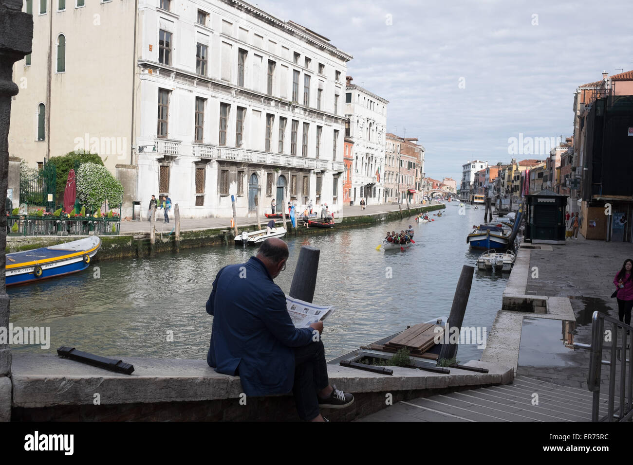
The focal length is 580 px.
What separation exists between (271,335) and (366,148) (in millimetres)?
65719

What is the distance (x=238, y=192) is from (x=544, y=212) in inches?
712

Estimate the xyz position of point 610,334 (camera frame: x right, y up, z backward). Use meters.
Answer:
(2.38, -0.82, -4.67)

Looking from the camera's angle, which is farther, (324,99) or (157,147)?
(324,99)

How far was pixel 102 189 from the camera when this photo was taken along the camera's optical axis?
24469 millimetres

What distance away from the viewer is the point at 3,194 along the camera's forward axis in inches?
115

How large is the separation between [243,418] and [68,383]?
3.90ft

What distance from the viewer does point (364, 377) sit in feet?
15.0

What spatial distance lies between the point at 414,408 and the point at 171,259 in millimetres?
18309

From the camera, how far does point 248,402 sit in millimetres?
3738

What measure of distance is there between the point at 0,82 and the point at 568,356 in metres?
7.68

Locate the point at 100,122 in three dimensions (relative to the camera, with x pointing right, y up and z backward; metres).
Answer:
(-11.19, 5.68, -29.84)

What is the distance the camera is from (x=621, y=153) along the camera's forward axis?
86.6ft

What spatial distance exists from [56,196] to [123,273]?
8.72 meters

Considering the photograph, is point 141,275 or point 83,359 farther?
point 141,275

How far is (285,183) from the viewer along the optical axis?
41969 millimetres

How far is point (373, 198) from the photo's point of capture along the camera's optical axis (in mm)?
72125

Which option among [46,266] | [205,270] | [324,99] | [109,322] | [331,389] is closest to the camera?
[331,389]

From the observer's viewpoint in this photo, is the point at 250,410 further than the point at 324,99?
No

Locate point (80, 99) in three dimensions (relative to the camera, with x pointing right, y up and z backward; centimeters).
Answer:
(-1248, 701, -3048)

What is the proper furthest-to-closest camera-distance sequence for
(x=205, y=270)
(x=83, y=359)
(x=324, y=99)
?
(x=324, y=99), (x=205, y=270), (x=83, y=359)

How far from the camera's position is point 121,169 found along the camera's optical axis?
28.3 meters

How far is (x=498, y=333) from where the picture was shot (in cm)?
907
